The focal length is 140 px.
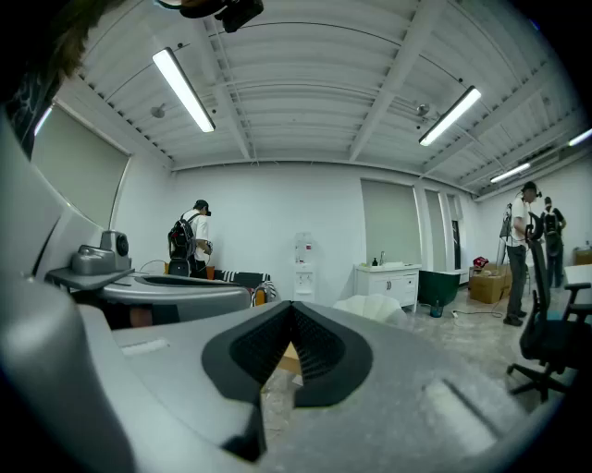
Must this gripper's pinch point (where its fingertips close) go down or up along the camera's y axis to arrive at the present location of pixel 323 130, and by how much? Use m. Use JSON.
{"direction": "up", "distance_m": 1.653}

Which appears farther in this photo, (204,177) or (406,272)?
(204,177)

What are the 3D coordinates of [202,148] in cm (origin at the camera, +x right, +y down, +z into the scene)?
(-169.4, -162.5, 211.7)

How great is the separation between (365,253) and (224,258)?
7.933 ft

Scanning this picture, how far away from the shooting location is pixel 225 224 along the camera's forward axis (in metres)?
2.304

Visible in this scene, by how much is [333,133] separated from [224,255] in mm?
2688

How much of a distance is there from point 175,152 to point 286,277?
326.4cm

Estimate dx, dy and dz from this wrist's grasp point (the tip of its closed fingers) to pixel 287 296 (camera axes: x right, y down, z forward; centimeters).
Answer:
(-7.0, 94.5, 202.5)

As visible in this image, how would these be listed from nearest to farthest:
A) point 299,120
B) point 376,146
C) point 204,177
1. point 299,120
2. point 376,146
3. point 204,177

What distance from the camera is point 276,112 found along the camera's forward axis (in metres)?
1.532

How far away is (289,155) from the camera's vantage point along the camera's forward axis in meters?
2.273

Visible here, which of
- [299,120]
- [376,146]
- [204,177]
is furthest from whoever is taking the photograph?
[204,177]

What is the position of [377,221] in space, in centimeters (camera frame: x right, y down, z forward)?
(160.8, -24.3, 236.6)

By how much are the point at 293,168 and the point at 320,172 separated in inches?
19.60

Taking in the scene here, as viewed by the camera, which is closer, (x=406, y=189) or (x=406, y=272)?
(x=406, y=272)

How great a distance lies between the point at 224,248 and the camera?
7.373 feet

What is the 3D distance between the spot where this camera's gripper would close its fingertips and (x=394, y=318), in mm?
1557

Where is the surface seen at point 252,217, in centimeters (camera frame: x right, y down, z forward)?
(-66.2, -28.3, 230.9)

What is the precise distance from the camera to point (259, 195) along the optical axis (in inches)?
92.94

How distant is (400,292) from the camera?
1.669 m

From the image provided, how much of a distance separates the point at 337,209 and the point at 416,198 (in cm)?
206.6

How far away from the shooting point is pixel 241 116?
1.560 m

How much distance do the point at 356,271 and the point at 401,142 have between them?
2.368 meters

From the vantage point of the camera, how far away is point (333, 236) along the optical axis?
2249 millimetres

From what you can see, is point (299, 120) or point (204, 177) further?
point (204, 177)

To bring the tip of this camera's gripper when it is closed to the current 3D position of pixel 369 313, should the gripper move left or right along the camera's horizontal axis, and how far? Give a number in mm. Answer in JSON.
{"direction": "right", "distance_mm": 893}

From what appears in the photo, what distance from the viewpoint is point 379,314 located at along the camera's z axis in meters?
1.247
